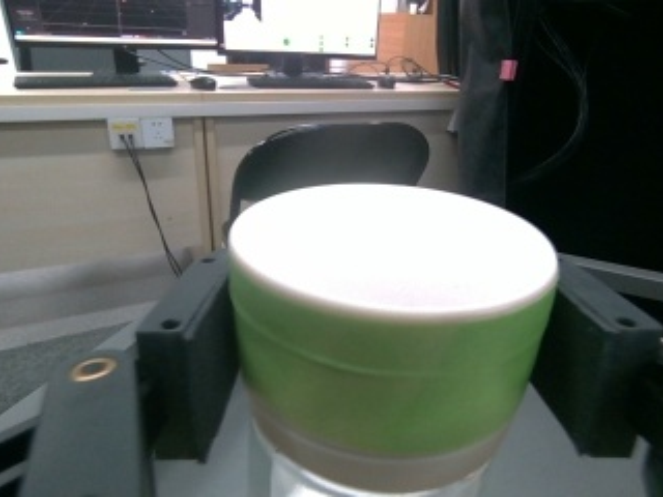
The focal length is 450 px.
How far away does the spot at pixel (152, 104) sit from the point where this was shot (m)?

1.31 meters

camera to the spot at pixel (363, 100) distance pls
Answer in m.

1.55 meters

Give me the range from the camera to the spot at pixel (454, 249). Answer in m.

0.08 meters

